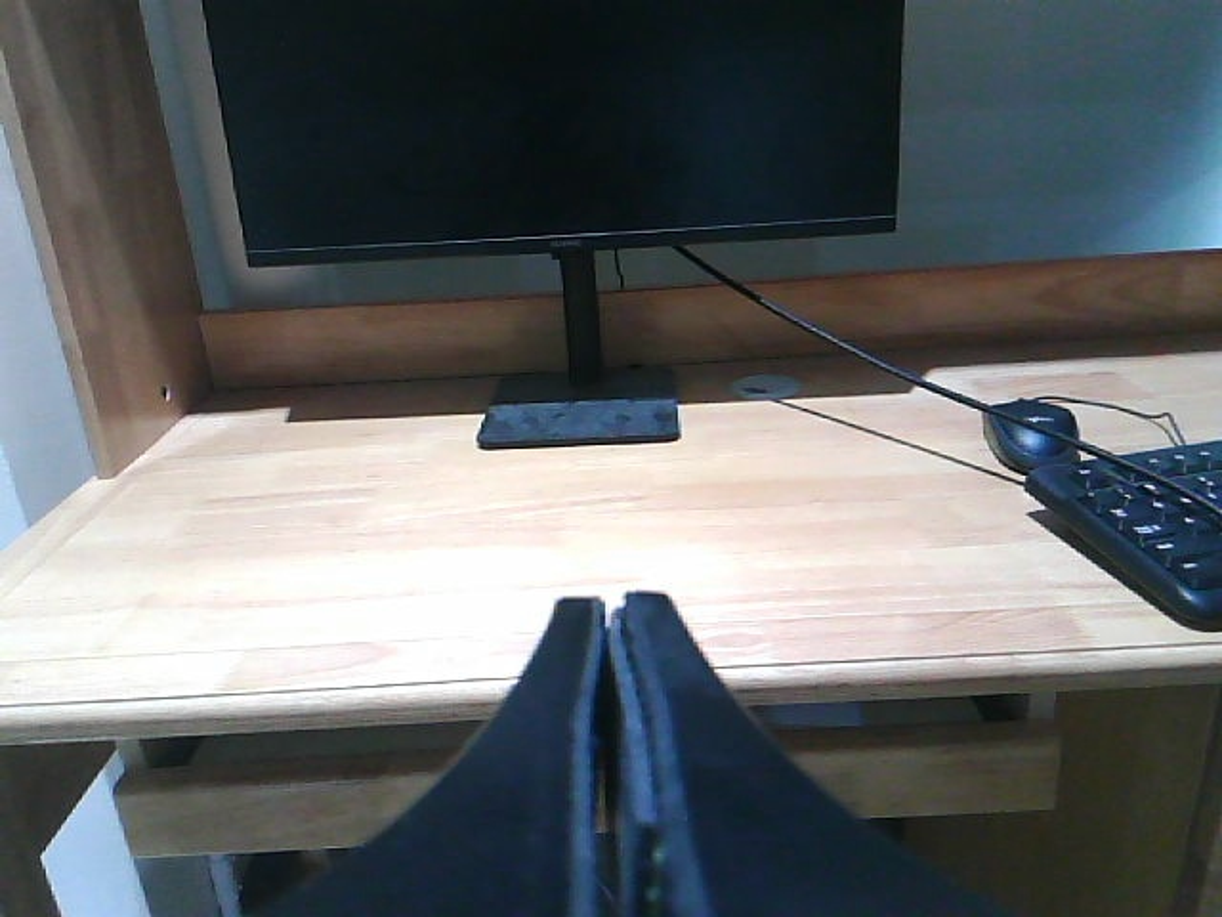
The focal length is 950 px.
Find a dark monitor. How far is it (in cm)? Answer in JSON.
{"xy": [552, 117], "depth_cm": 76.6}
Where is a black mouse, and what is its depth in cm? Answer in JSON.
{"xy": [1028, 432], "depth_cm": 71.1}
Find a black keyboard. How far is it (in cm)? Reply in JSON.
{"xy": [1146, 533], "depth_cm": 54.8}
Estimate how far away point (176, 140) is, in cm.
92.9
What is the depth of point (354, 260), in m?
0.80
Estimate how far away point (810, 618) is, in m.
0.54
